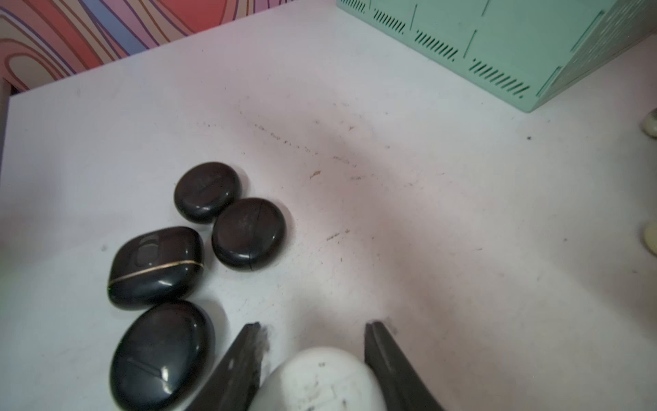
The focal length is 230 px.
Give me the range from the camera to point [305, 318]. Use centimeters.
Answer:
13.6 cm
Does point [158, 395] appear closer to the camera than point [278, 41] in this picture?
Answer:
Yes
How much is the distance from point [119, 264] to point [410, 188] (centimeters)?
Answer:
20.2 cm
Need the closer of point [477, 84] and point [410, 188] to the camera.
Answer:
Point [410, 188]
Could you tell me how far apart point [159, 246] and point [305, 318] really are (centimeters)?
Answer:
9.7 cm
